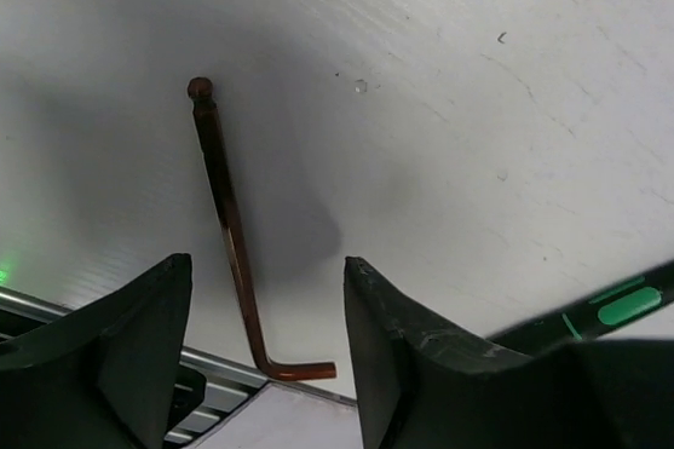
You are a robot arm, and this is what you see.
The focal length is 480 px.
Would it be false to say the stubby green-handled screwdriver seen at (591, 317) is to the right of the brown L-shaped hex key seen at (201, 87) from the camera's view? No.
Would moving the gripper rightward in the image take it from the brown L-shaped hex key seen at (201, 87) toward the stubby green-handled screwdriver seen at (591, 317)? Yes.
Would the lens need a longer focus distance for the stubby green-handled screwdriver seen at (591, 317) than for the brown L-shaped hex key seen at (201, 87)? Yes.
With image rows numbered from the top starting at zero, is the row number of the brown L-shaped hex key seen at (201, 87) smaller than that of the stubby green-handled screwdriver seen at (591, 317)? Yes.
